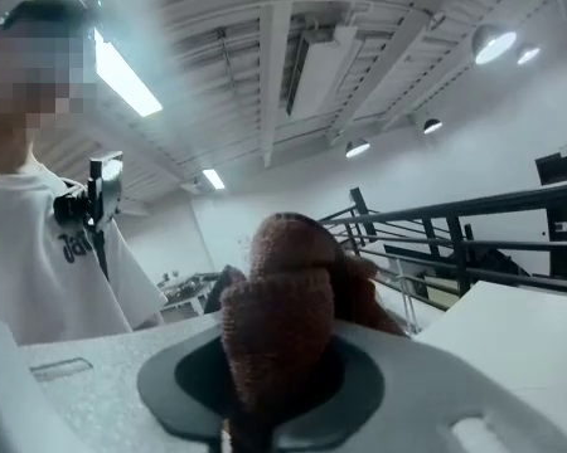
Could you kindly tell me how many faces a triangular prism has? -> A triangular prism has five faces.
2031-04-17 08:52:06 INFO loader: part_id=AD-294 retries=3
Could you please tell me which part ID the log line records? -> The log line records the part ID AD-294.
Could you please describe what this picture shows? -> A bunched brown cloth is close to the camera at a dark gripper, in a white-walled room with a dark railing, ceiling lights and a person in a white T-shirt at the left.
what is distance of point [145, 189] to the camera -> 3.68 m.
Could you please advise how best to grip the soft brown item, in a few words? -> Pinch a fold gently but firmly.
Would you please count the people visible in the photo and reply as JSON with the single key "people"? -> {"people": 1}
